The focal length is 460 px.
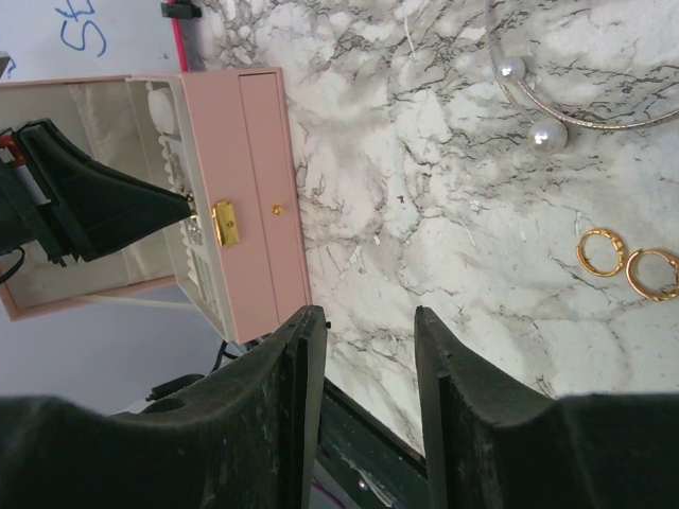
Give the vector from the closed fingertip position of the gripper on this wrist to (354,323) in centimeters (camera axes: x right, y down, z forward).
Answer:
(0.4, 4.0, 24.5)

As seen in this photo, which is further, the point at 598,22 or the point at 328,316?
the point at 328,316

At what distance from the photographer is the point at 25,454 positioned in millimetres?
34

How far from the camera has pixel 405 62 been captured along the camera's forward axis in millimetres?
251

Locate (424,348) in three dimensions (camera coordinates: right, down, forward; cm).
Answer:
(2.0, 2.2, 10.5)

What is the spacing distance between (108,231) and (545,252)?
1.060 ft

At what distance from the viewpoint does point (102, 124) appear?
488 mm

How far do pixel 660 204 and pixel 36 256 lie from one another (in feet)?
1.837

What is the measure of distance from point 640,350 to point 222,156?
12.11 inches

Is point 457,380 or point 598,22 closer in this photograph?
point 457,380

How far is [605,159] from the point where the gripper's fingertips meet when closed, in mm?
113

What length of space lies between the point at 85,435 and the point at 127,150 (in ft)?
1.699

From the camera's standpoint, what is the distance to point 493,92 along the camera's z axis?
0.208 metres

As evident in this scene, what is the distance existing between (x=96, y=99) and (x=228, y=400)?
49.6 cm

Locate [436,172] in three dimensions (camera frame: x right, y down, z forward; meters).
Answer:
(0.055, -0.046, 0.256)

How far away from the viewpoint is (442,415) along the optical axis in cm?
7.2

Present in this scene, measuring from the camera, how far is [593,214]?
0.596ft

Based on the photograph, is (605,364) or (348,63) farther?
(348,63)

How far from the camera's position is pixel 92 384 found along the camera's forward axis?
2.587 ft

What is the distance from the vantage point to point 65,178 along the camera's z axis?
34.5cm

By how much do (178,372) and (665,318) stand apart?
822 millimetres

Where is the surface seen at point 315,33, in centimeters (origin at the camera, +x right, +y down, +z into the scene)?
(-1.6, -15.2, 31.9)

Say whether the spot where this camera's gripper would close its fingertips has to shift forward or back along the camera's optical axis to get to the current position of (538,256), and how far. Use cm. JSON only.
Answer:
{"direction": "forward", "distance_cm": 6.3}

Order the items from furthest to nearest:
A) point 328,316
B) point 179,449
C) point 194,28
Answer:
point 194,28, point 328,316, point 179,449

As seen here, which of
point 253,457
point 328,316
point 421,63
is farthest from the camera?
point 328,316

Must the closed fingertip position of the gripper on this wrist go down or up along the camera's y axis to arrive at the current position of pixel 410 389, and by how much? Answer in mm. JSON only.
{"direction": "down", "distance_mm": 83}

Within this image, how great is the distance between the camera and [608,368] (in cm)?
19.6
